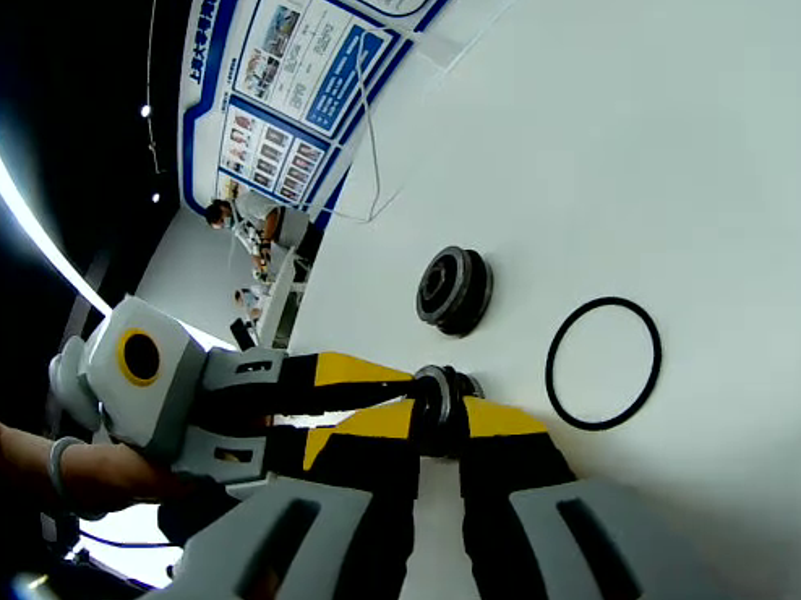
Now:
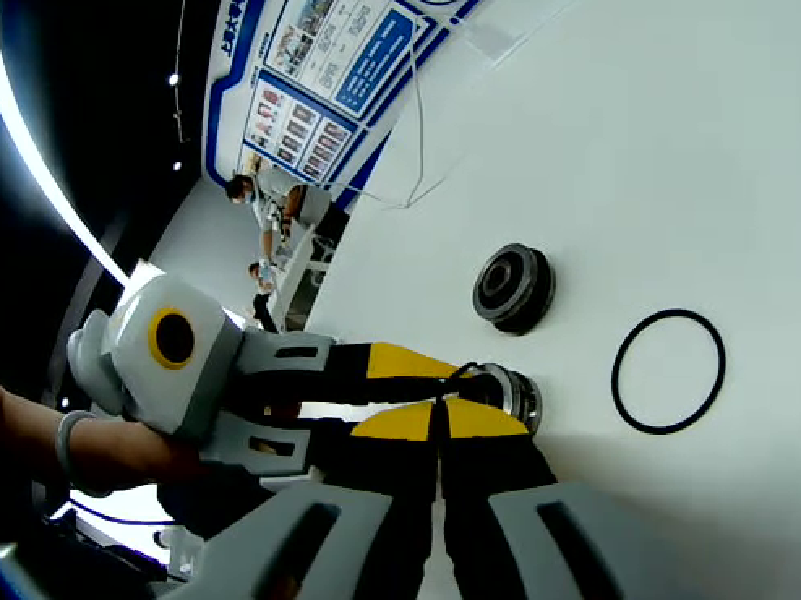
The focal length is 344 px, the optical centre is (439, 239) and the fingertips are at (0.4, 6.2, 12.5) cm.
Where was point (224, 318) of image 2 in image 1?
[188, 338]
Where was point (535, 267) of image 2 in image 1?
[469, 268]
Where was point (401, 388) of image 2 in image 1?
[347, 393]
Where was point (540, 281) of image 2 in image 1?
[475, 281]
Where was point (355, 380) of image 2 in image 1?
[306, 389]
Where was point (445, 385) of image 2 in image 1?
[388, 388]
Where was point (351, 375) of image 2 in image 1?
[301, 384]
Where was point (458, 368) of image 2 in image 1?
[410, 372]
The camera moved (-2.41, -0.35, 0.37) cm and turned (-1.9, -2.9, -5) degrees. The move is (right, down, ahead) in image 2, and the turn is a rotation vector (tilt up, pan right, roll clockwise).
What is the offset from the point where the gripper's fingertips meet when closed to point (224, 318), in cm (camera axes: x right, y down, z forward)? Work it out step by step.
Match in image 1: (188, 338)
Lens distortion: too large to triangulate
Depth ≈ 15.2 cm
Right of the camera ≈ -11.3 cm
Down from the camera ≈ 4.2 cm
Offset = (right, down, depth) - fingertips = (-11.3, 4.2, 15.2) - (0.4, 6.2, 12.5) = (-11.7, -2.0, 2.7) cm
Would closing now pinch that exact spot? no
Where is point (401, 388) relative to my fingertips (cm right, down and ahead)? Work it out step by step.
Match in image 1: (347, 393)
Lens distortion: too large to triangulate
Depth ≈ 14.2 cm
Right of the camera ≈ -1.7 cm
Down from the camera ≈ 6.6 cm
Offset = (right, down, depth) - fingertips = (-1.7, 6.6, 14.2) - (0.4, 6.2, 12.5) = (-2.1, 0.4, 1.7) cm
Would closing now pinch that exact spot? no
